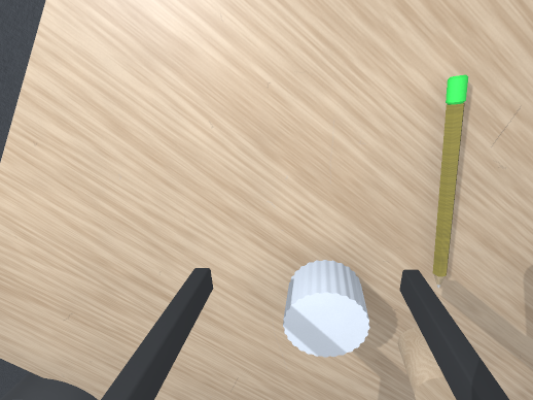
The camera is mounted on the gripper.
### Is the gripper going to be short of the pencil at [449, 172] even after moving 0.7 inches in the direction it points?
Yes

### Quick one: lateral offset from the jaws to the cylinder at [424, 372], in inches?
2.7 inches to the right, more or less.

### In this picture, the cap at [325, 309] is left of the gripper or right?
I'm going with right.

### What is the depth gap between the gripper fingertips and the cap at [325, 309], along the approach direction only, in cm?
Looks like 1.7 centimeters.

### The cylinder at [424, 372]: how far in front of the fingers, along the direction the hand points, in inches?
Approximately 0.6 inches.

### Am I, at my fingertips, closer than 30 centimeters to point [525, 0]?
Yes

